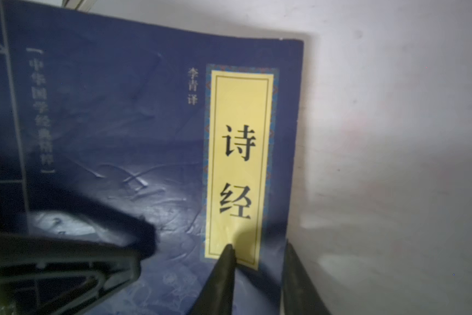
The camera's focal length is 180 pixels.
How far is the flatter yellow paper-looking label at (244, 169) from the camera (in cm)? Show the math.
Physical size ~ 2.9 cm
Edges: (208, 168), (266, 171)
Apparent size = sqrt((266 - 208)**2 + (171 - 168)**2) = 58 px
Depth = focal length * physical size / apparent size = 180 * 2.9 / 58 = 9.0 cm
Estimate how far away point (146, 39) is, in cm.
8.6
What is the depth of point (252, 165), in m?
0.089
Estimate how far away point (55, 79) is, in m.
0.087
